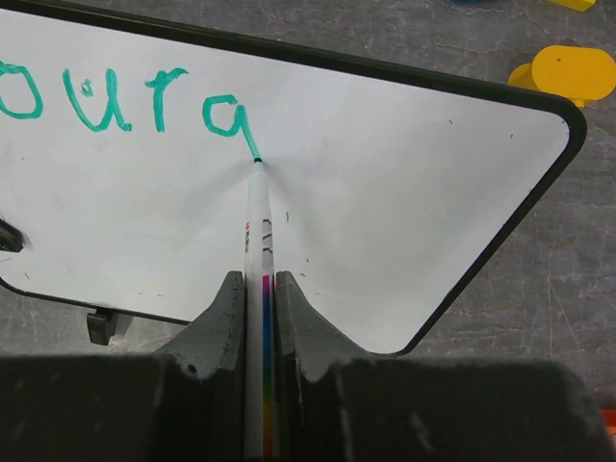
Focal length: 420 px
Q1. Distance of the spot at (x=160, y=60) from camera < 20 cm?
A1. Yes.

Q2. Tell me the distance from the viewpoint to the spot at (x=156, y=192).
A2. 20.6 cm.

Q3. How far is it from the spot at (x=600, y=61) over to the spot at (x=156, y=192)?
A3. 33.1 cm.

